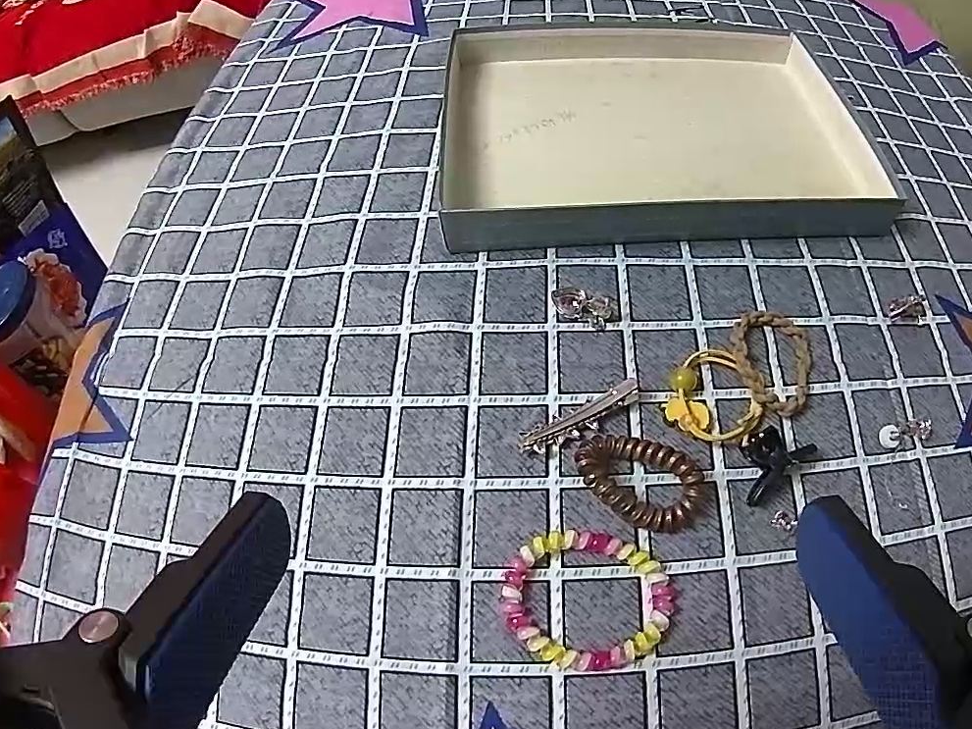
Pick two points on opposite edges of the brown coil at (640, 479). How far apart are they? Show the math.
True size ~ 3.7 cm
Opposite edges: (627, 520), (653, 442)
Apparent size = sqrt((653 - 627)**2 + (520 - 442)**2) = 82 px
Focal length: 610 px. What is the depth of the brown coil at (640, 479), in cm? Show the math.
Depth = focal length * true size / apparent size = 610 * 3.7 / 82 = 27.5 cm
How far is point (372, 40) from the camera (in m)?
0.506
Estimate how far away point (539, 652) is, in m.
0.226
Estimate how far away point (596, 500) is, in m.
0.268
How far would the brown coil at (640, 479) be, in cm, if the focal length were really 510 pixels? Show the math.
Depth = focal length * true size / apparent size = 510 * 3.7 / 82 = 23.0 cm
